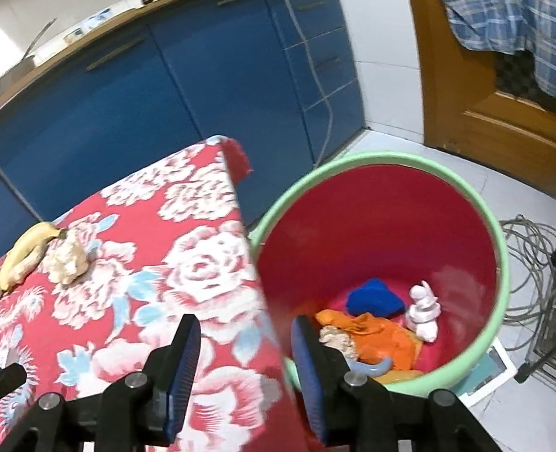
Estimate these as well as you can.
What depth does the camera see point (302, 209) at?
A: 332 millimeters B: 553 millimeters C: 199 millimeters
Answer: A
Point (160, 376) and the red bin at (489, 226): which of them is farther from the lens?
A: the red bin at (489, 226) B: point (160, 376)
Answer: A
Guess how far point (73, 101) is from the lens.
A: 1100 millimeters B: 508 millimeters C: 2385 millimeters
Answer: B
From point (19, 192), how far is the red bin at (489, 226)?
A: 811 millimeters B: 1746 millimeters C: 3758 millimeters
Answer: A
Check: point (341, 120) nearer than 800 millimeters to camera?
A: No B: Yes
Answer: A
